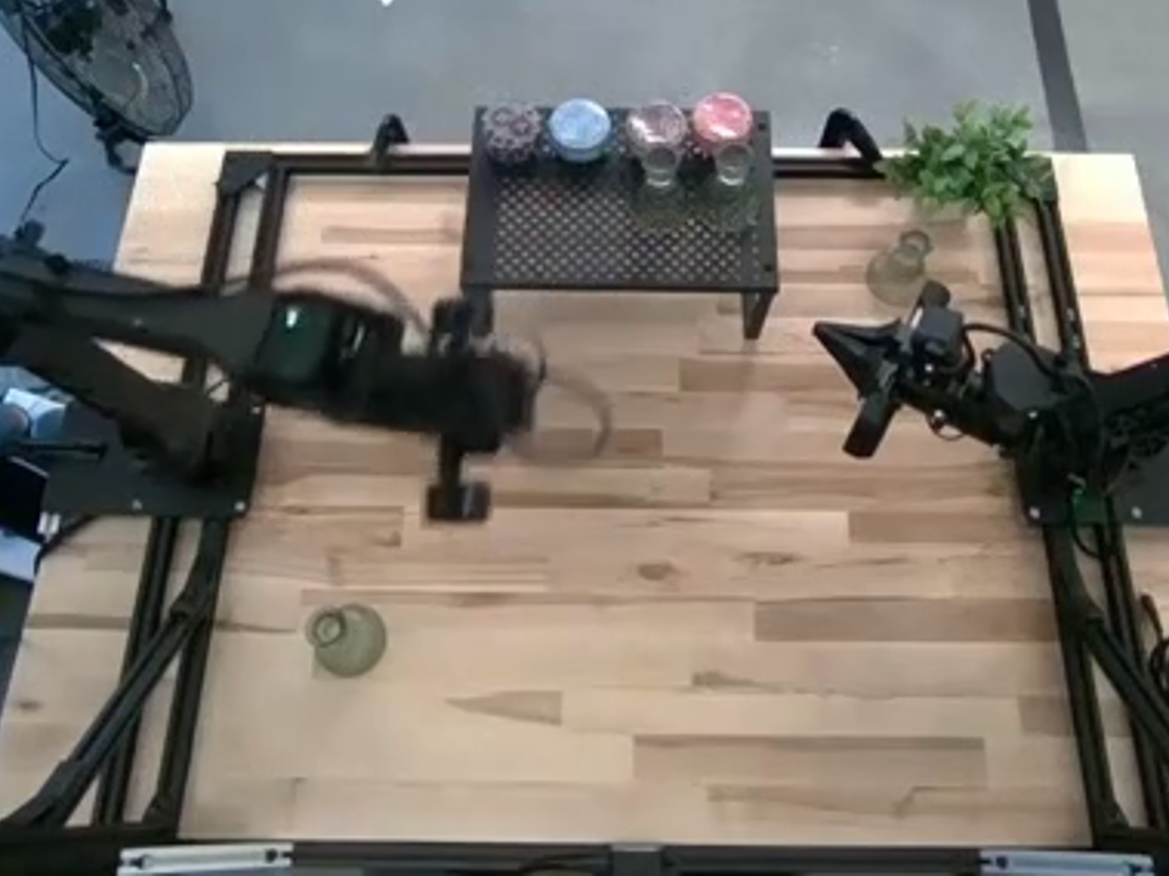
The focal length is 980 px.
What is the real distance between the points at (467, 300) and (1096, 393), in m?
0.545
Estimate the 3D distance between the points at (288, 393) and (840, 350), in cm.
51.8
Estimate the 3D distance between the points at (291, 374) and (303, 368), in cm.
0.9
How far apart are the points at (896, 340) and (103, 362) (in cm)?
69.0
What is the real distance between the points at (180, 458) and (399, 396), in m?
0.374
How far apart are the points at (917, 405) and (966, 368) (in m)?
0.055
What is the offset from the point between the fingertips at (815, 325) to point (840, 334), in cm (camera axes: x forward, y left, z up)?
-1.6, -2.0, -0.9
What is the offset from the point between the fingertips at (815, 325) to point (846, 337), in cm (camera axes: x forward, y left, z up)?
-1.9, -2.5, -1.1
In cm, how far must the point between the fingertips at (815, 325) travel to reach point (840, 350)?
3.5
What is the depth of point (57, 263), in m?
0.636
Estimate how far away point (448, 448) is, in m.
0.764
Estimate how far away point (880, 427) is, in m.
0.853
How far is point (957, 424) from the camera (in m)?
0.899
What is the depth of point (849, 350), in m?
0.914
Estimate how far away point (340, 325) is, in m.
0.646
